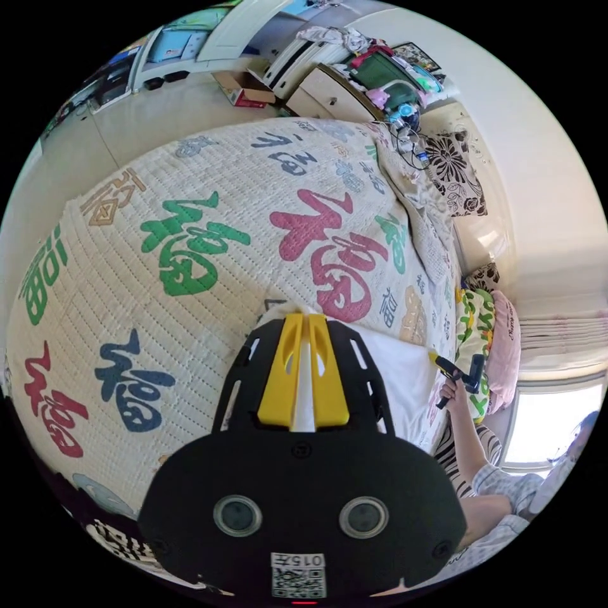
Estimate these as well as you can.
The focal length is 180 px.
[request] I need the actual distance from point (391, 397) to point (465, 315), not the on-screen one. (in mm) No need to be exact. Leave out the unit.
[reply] 959
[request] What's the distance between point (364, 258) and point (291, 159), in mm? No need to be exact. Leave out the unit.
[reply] 214
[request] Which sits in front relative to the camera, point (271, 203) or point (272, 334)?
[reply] point (272, 334)
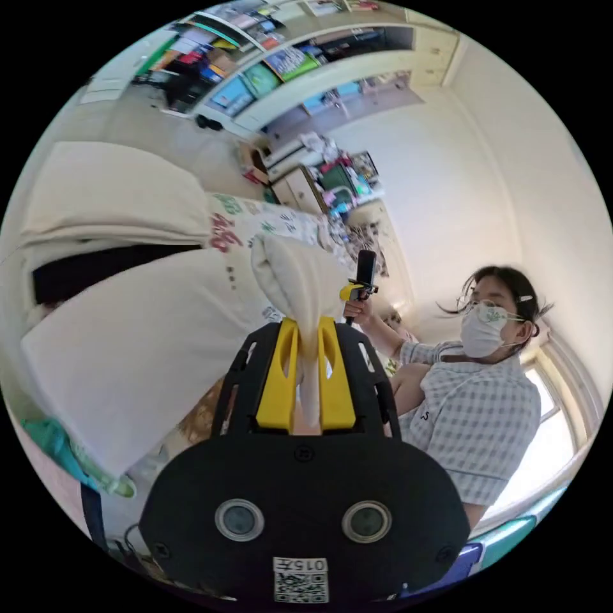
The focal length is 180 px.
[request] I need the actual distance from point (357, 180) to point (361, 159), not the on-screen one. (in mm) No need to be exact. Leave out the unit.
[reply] 425
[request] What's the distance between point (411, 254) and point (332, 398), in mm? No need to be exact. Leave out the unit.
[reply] 2411
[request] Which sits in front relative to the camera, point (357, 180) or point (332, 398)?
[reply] point (332, 398)
